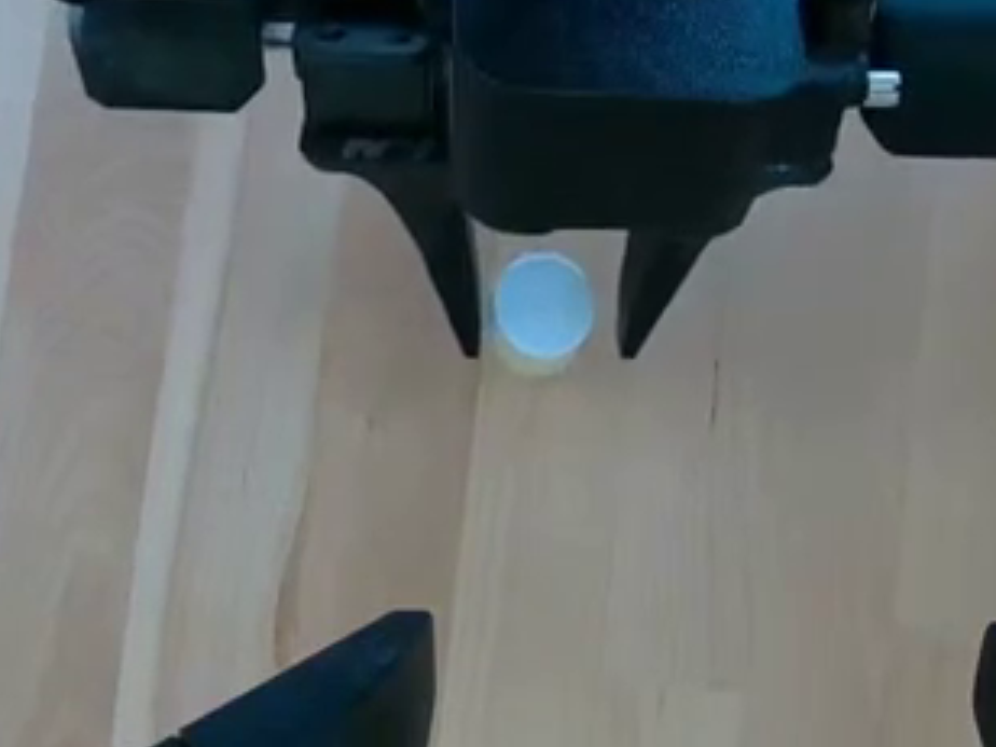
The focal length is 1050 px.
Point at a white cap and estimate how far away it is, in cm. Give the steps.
Pixel: (544, 312)
Opposite edges: (543, 253), (543, 373)
Apparent size = 373 - 253 = 120 px
Actual size ≈ 3.1 cm
Distance from the camera = focal length · actual size / apparent size = 1050 · 3.1 / 120 = 27.1 cm
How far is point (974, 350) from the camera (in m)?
0.351
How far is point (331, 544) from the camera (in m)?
0.319
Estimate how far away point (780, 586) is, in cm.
33.8
